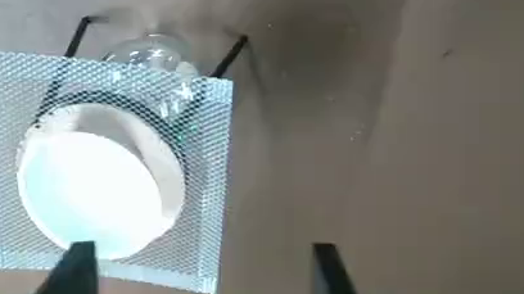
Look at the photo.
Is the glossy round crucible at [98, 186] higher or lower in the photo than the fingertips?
higher
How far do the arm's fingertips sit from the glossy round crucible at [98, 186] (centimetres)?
9 centimetres
